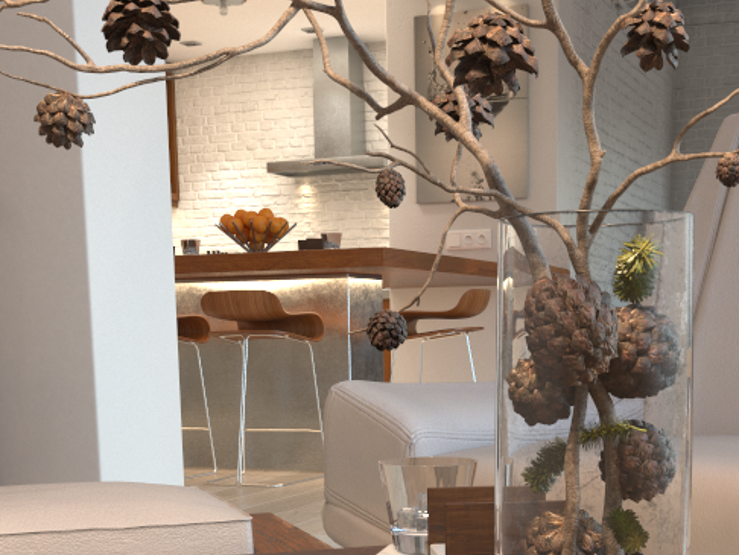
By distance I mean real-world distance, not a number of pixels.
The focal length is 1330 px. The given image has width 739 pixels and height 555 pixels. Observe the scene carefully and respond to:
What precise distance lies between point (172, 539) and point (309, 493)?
143 inches

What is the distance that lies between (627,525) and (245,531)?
74cm

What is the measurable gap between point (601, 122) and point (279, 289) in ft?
10.9

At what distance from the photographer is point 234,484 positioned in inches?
208

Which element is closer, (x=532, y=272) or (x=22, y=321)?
(x=532, y=272)

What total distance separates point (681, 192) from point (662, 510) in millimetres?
10105

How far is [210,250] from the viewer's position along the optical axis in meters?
11.5

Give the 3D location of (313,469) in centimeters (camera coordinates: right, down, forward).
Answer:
(-24, 82, 576)

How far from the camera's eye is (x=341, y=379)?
572 cm

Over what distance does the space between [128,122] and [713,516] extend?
2.69 metres

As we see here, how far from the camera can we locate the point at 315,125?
10.8 meters

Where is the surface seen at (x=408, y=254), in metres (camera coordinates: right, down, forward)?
(0.16, -0.08, 5.46)

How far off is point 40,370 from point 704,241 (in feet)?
6.76

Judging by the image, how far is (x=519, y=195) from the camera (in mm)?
7599

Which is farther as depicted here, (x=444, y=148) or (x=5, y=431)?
(x=444, y=148)

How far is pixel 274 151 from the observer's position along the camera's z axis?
11.3 meters

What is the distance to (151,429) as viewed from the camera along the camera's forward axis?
3969 millimetres

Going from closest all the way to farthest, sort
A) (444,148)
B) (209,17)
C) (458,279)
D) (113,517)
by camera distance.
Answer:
(113,517), (458,279), (444,148), (209,17)

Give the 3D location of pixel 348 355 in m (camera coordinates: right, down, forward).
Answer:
(-0.09, 0.33, 5.71)

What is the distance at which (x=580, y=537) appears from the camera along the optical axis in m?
0.75

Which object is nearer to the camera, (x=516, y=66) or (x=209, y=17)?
(x=516, y=66)

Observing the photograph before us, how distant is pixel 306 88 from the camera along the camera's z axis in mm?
11200

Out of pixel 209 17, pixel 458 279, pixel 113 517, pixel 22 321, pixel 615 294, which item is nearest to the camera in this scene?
pixel 615 294
